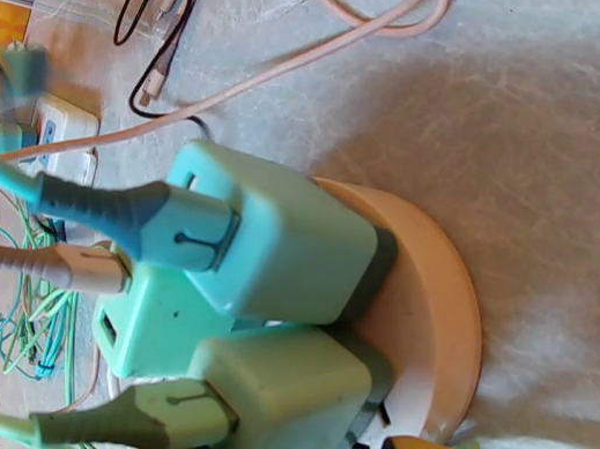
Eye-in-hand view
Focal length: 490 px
End effector frame, image vertical: up or down toward the round socket at x=424, y=305? Reply in plain English.
Looks like up.
how far left or right do the fingers have to go to be in line with the round socket at x=424, y=305
Measure in mm. Reply in plain English.
My estimate is 28 millimeters right.
Suppose you drive the end effector forward by 68 millimeters. Would you still come up short of the round socket at x=424, y=305? (Y/N)
N.
